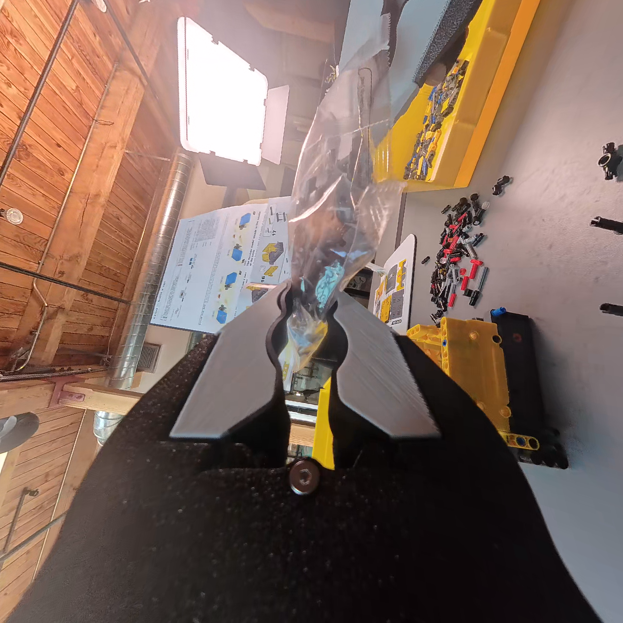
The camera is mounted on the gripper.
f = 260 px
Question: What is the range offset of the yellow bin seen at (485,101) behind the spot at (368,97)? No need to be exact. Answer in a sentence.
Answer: The gap is 7 inches.

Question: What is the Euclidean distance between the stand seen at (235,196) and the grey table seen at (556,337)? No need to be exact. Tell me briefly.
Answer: Just about 172 inches.

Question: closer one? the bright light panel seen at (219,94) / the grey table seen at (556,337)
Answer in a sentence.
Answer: It's the grey table.

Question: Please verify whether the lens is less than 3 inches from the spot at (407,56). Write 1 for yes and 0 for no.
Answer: 0

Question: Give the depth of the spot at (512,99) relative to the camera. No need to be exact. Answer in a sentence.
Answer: The spot at (512,99) sits about 11 inches away.

